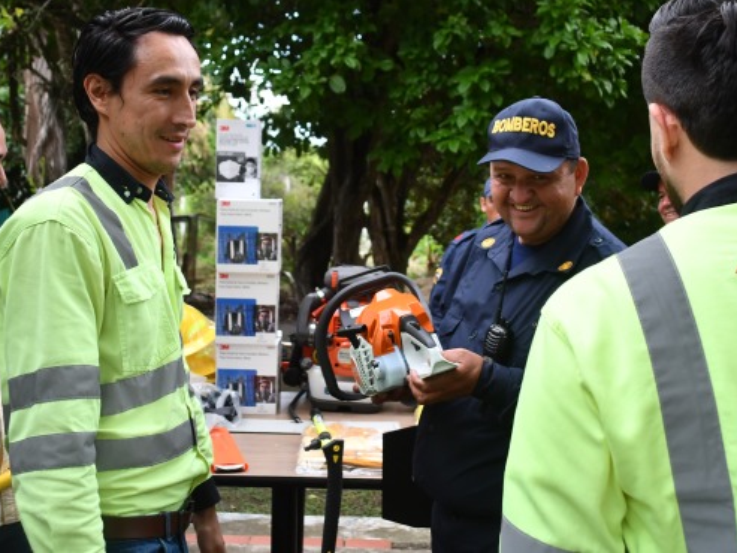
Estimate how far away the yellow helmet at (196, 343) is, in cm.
457.4
